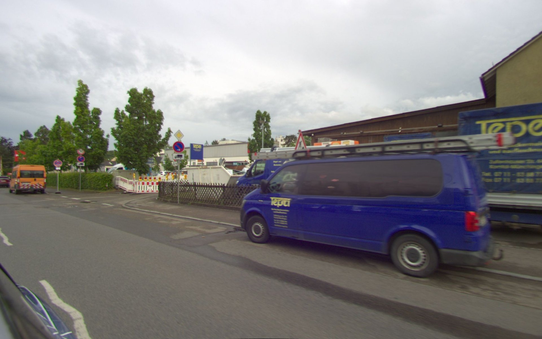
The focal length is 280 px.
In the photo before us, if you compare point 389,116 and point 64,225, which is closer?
point 64,225

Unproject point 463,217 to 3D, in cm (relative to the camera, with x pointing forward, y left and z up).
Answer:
(400, -279, -68)

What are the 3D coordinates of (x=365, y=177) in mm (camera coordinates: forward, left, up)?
(4957, -1738, -152)

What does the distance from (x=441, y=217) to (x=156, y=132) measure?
997 inches

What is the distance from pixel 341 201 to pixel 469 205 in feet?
6.27

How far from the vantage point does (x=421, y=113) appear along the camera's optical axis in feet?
66.1

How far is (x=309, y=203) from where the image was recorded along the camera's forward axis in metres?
5.61

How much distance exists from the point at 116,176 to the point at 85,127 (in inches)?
215

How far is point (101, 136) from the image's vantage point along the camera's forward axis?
91.2ft

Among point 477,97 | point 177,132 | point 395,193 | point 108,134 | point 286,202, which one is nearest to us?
point 395,193

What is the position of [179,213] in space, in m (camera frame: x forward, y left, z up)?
(11.71, 3.65, -1.80)

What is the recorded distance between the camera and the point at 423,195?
4.31m

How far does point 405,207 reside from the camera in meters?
4.46

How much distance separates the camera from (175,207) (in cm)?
1397

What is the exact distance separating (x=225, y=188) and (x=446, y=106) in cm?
1611

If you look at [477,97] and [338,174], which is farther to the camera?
[477,97]

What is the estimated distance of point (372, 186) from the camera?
4.86 meters

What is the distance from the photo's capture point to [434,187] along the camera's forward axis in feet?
14.0

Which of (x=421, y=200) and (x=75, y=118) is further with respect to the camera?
(x=75, y=118)

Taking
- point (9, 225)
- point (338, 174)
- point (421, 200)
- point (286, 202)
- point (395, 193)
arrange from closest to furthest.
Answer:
point (421, 200) → point (395, 193) → point (338, 174) → point (286, 202) → point (9, 225)

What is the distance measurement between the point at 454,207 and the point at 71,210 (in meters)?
14.4

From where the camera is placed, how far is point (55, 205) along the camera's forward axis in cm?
1517

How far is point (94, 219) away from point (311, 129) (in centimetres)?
1942
